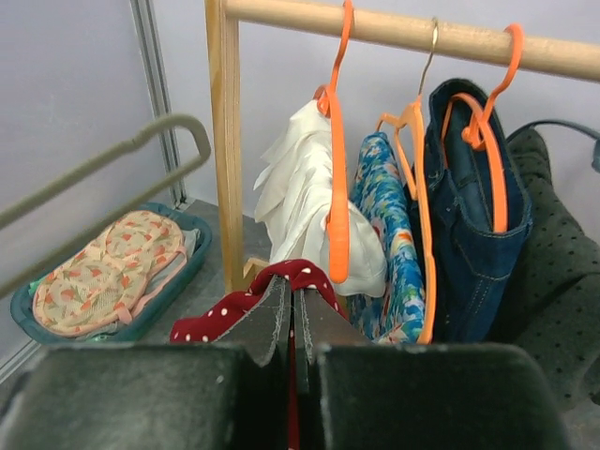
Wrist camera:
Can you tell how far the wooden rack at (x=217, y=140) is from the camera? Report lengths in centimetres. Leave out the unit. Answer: 47.3
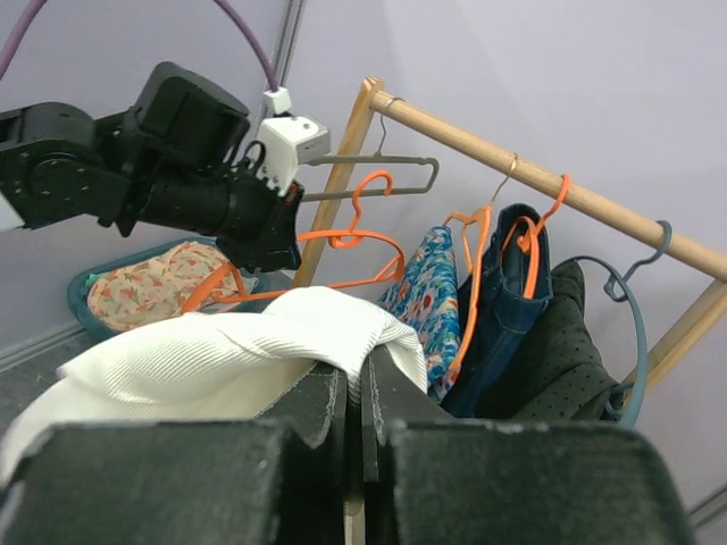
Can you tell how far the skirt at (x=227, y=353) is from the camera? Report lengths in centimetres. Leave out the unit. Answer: 11.4
